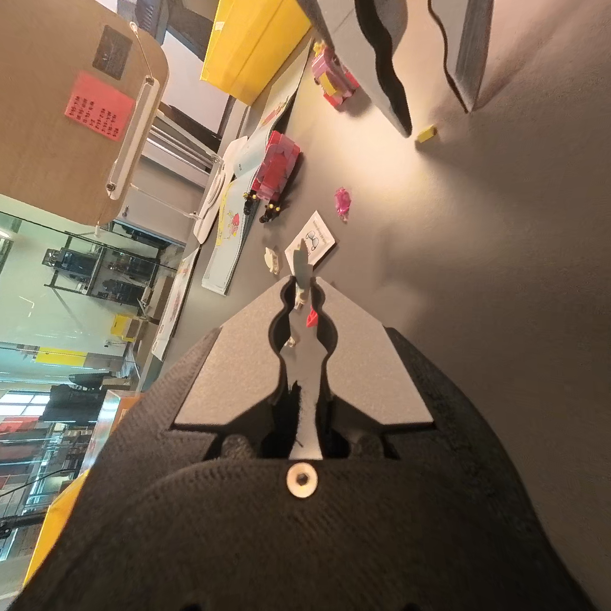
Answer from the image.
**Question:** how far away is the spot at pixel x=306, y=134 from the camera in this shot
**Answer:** Approx. 30cm.

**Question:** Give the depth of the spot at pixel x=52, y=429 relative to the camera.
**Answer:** Approx. 371cm.

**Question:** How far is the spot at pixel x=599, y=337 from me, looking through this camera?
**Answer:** Approx. 8cm.

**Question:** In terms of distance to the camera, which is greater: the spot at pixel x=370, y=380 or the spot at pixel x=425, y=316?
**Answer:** The spot at pixel x=425, y=316.

